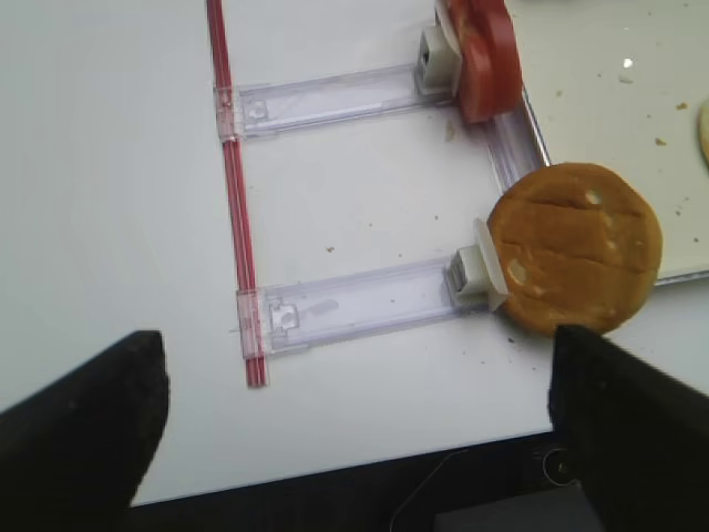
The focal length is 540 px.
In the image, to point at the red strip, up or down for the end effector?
Down
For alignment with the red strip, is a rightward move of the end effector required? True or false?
False
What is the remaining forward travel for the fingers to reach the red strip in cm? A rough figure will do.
15 centimetres
